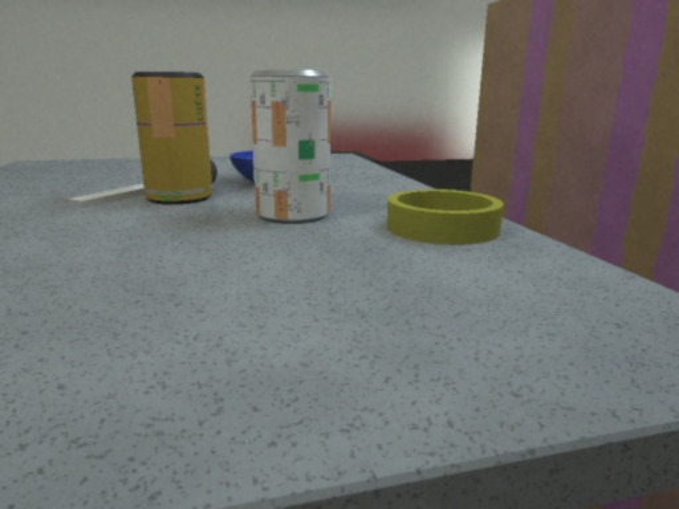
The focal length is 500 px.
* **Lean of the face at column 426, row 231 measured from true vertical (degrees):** 0
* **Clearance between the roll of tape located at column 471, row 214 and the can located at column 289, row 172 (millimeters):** 53
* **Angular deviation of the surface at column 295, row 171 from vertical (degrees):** 0
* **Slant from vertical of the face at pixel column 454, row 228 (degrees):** 0
